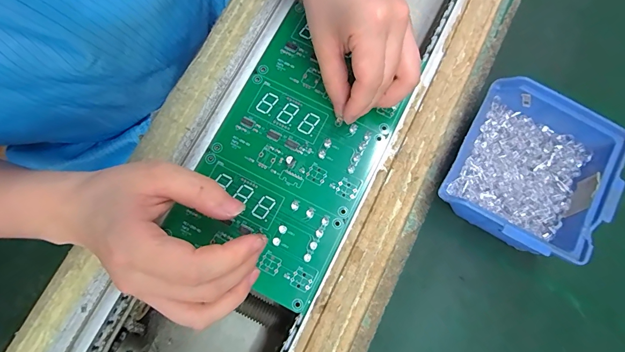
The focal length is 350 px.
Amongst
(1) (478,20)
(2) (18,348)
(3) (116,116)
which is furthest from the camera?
(3) (116,116)

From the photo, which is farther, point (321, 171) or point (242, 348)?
point (242, 348)

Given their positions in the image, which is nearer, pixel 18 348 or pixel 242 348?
pixel 18 348

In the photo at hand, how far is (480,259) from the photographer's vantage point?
0.861ft

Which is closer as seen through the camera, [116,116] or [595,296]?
[595,296]

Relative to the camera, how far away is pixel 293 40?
0.304 m

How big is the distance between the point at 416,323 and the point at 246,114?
0.677 ft

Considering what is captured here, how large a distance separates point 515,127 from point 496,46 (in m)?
0.077

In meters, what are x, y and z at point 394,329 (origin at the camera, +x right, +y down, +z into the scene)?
(0.058, 0.110, 0.252)

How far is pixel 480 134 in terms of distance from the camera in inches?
10.35

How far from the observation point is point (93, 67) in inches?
9.12

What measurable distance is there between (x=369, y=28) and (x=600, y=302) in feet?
0.846

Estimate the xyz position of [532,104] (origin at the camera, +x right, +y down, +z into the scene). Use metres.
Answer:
(0.157, -0.051, 0.252)

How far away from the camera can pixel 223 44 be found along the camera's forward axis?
0.953ft

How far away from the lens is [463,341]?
25.2cm

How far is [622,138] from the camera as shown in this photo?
0.775ft

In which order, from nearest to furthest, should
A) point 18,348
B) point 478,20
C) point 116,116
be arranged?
point 18,348, point 478,20, point 116,116

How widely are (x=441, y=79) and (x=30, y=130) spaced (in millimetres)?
337

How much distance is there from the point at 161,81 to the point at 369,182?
20.7 centimetres

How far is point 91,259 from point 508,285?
0.306m

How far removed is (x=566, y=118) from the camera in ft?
0.817

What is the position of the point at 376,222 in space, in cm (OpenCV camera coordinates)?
(4.8, 3.5, 26.5)

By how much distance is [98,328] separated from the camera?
253 millimetres
